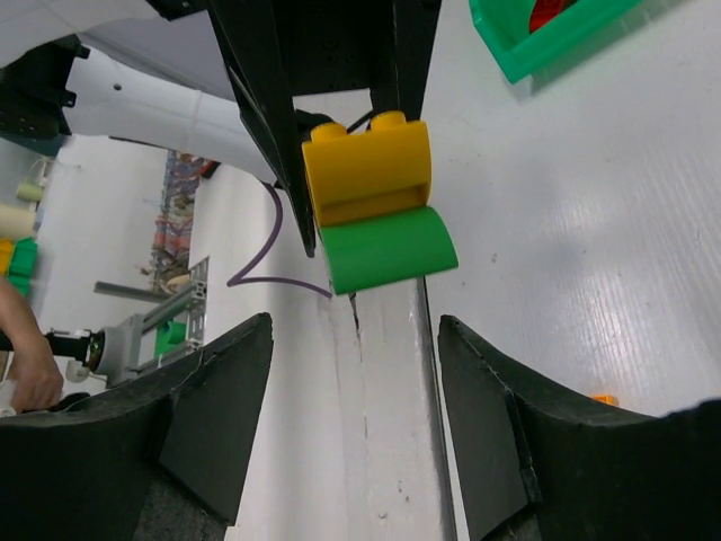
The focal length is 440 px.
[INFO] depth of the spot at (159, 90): 15.9 inches.
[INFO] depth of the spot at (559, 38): 15.3 inches.
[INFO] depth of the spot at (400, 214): 4.6 inches.
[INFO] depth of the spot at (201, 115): 16.4 inches.
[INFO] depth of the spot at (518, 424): 2.6 inches.
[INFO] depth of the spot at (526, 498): 2.5 inches.
